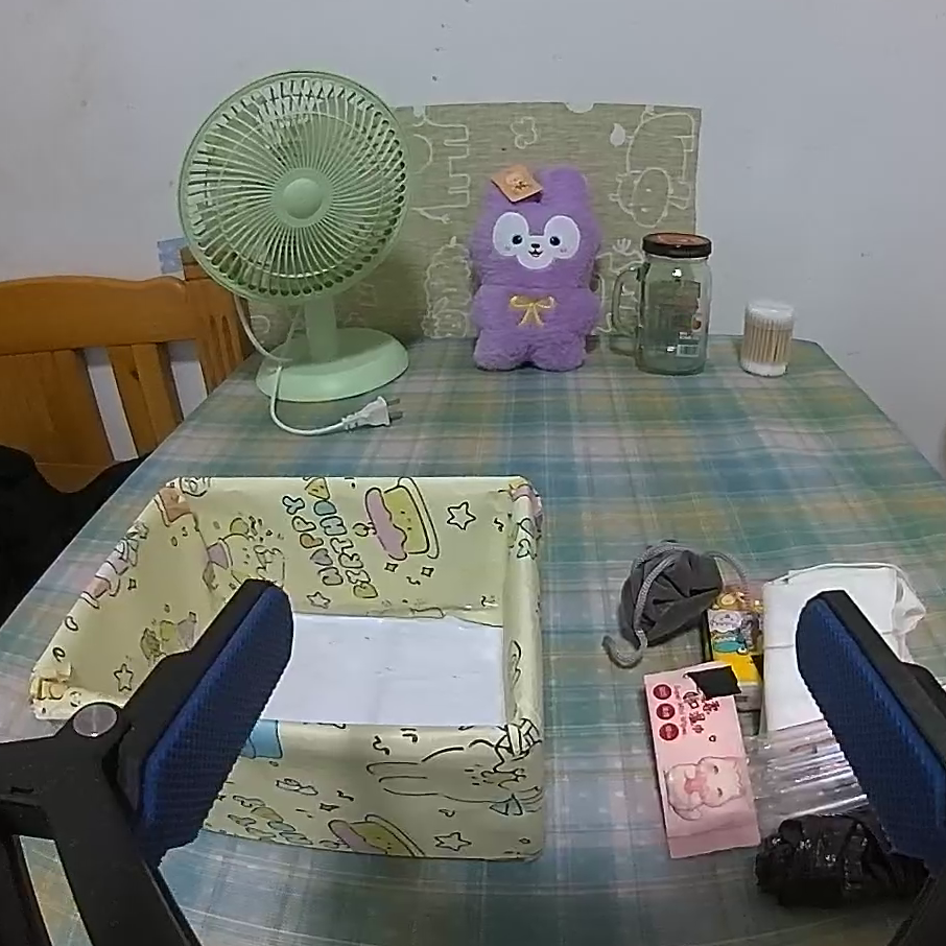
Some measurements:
In top-left-origin pixel coordinates, is the y of the grey drawstring pouch minus the y of the green desk fan positive or negative?
positive
If the grey drawstring pouch and the green desk fan traded places, would the green desk fan then be on the right or left of the grey drawstring pouch in the photo?
right
From the camera's view, which side of the purple plush faces away from the green desk fan, left or right, so a sideways reach there won't hit the green desk fan?
right
To blur out the grey drawstring pouch for privacy, which half of the image should I blur, right or left?
right
A robot reported the grey drawstring pouch as the less distant object compared with the purple plush. Was that report accurate?
yes
